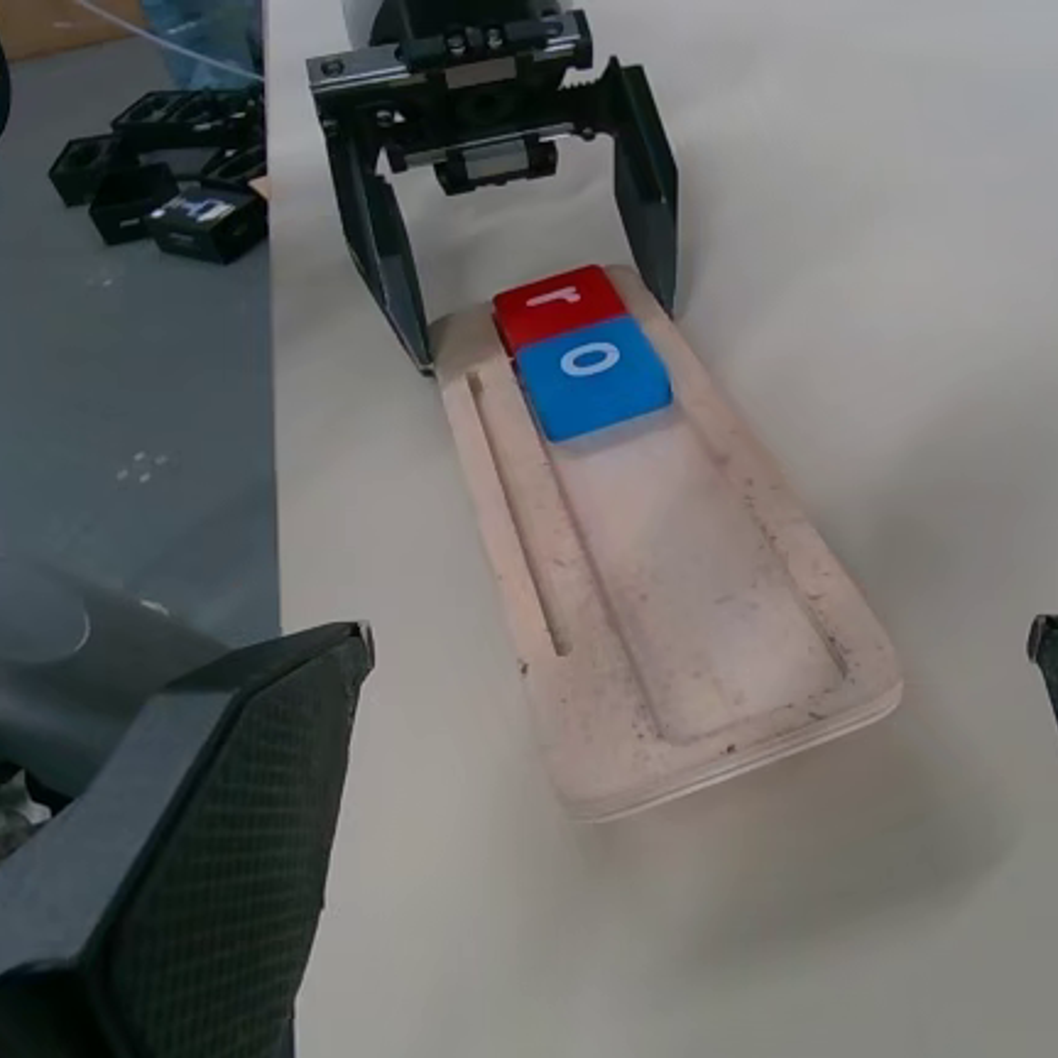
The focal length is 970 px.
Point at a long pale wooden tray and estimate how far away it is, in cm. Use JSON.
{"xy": [699, 642], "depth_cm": 18.2}
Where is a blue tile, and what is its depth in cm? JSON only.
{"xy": [593, 378], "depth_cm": 23.4}
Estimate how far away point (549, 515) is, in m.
0.21
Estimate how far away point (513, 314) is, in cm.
25.9
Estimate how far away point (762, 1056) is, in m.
0.14
